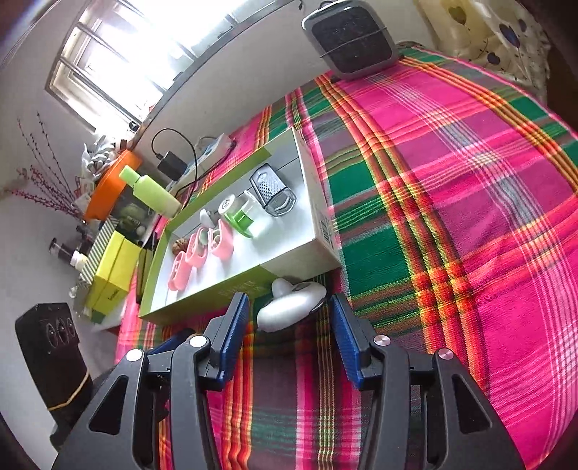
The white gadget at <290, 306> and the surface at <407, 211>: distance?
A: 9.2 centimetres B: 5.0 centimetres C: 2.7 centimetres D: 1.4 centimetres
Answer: A: 9.2 centimetres
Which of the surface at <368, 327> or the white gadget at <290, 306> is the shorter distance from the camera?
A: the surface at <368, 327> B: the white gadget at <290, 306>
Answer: A: the surface at <368, 327>
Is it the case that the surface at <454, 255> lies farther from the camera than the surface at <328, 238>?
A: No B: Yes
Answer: A: No
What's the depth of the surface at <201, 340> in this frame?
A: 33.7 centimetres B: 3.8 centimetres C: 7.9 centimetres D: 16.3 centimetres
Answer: C: 7.9 centimetres
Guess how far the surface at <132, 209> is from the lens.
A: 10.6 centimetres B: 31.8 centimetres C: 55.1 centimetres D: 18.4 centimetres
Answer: C: 55.1 centimetres
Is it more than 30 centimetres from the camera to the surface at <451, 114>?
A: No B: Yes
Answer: A: No
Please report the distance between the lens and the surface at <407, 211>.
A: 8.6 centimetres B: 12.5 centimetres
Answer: B: 12.5 centimetres
